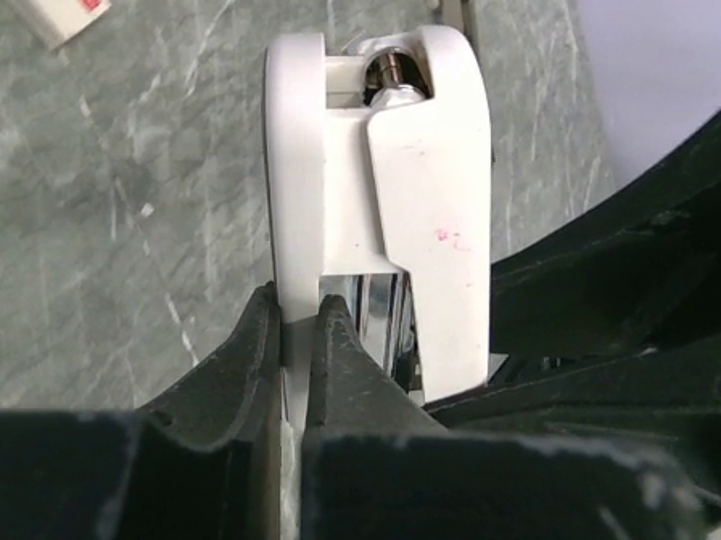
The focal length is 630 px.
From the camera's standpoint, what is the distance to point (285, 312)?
5.13 inches

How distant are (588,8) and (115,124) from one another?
61.9 cm

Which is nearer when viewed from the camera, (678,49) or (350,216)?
(350,216)

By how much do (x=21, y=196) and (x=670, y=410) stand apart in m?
0.253

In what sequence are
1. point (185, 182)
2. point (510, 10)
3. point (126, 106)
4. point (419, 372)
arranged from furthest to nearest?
point (510, 10) > point (185, 182) > point (126, 106) > point (419, 372)

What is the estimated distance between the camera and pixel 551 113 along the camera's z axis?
643 mm

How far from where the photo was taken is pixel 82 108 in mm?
281

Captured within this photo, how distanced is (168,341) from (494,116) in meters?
0.367

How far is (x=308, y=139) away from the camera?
11.4cm

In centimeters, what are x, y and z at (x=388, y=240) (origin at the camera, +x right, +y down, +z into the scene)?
(0.6, -0.6, 12.7)

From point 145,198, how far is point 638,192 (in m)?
0.229

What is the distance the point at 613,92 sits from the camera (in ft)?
2.473

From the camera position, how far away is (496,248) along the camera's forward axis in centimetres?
55.7

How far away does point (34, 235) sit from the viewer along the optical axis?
26.6cm

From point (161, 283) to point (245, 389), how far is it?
240 millimetres

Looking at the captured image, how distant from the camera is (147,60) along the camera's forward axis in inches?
12.02

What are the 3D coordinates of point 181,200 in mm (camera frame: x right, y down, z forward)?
(-93, -36, 321)

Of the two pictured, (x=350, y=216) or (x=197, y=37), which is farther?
(x=197, y=37)

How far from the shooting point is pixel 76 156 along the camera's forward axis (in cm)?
28.0

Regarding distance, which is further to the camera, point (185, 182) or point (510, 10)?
point (510, 10)

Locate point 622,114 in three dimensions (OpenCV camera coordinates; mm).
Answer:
(315, -188, 762)

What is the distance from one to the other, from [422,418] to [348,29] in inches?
15.12

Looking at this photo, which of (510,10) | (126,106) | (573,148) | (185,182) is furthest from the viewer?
(573,148)
